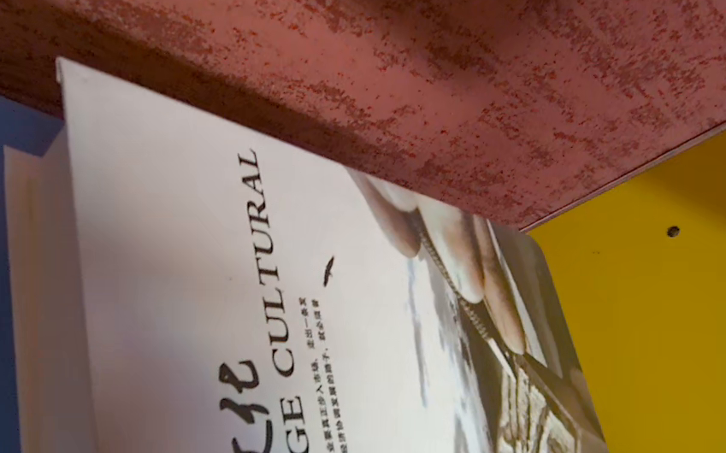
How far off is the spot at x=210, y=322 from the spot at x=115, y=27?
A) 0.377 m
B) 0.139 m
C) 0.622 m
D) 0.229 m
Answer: D) 0.229 m
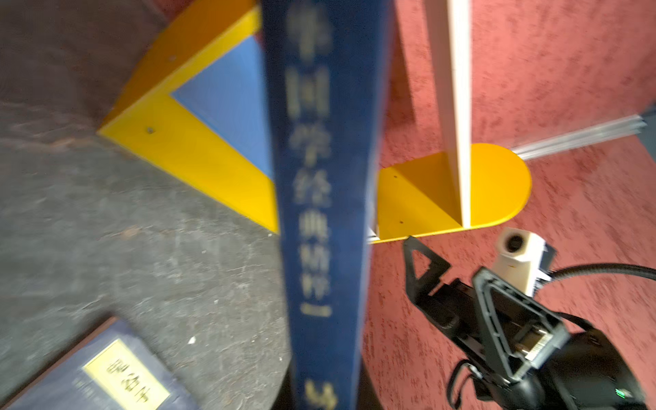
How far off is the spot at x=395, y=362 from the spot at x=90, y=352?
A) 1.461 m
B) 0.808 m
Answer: B) 0.808 m
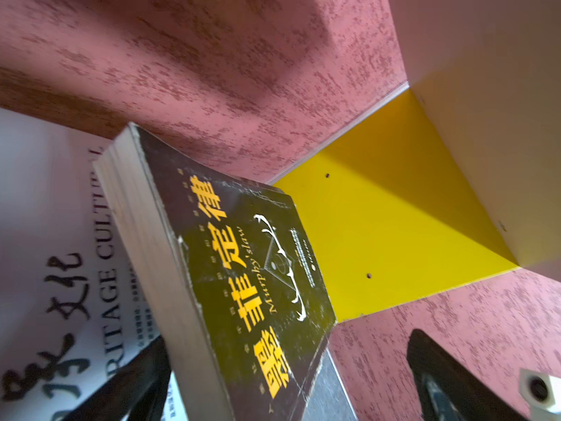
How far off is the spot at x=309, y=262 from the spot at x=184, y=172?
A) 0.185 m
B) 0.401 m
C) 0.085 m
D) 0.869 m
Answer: A) 0.185 m
